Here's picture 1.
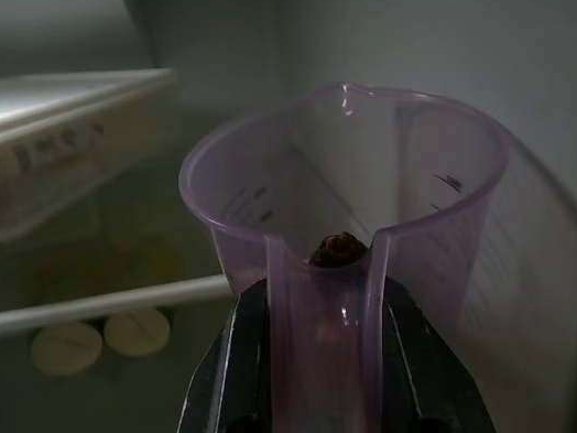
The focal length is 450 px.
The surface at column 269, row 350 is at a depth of 8.1 cm.
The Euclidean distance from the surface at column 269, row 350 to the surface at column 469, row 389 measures 3.4 cm.
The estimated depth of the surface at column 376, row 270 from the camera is 8.2 cm.
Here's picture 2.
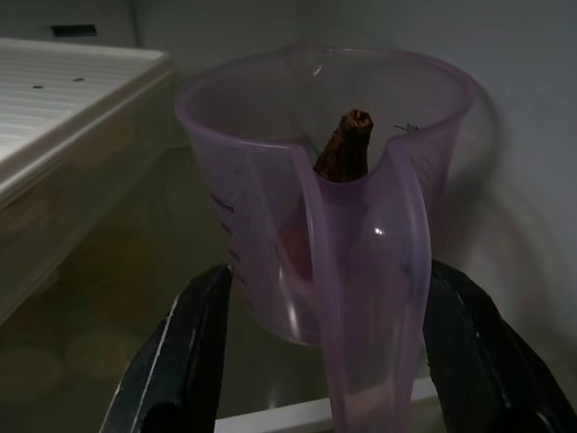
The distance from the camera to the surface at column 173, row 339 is 7.6 cm.
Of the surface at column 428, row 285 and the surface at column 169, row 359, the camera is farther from the surface at column 428, row 285.
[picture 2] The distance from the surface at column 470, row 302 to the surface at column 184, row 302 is 5.4 cm.
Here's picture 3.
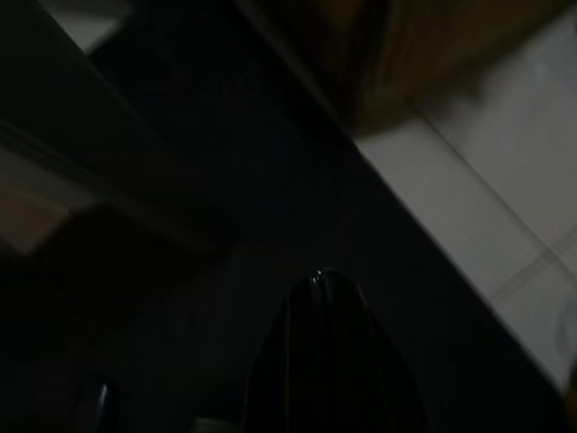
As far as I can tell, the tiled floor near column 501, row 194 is 71.6 cm from the camera.
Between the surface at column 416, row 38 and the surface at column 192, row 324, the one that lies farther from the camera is the surface at column 192, row 324.
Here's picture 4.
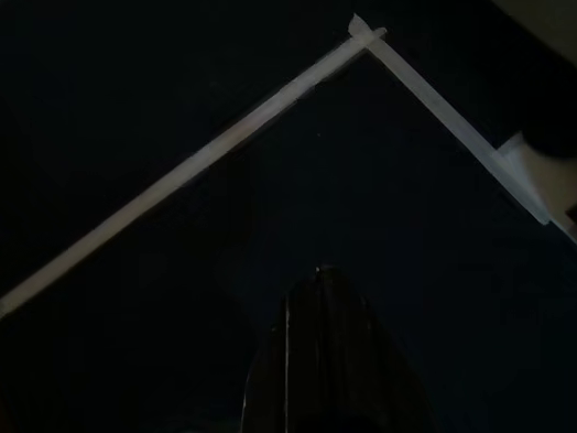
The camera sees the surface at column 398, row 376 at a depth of 8.5 cm.
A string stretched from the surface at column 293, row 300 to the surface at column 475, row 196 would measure 53.0 cm.
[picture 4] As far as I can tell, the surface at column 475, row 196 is 57.6 cm from the camera.
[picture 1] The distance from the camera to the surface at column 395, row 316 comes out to 7.9 cm.
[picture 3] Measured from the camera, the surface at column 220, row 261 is 69.1 cm away.
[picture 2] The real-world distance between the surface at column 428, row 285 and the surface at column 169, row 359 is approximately 5.5 cm.
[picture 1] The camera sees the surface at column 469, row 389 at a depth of 6.9 cm.
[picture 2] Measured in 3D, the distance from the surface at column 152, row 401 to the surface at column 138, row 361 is 0.9 cm.
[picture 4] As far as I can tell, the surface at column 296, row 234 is 58.9 cm from the camera.
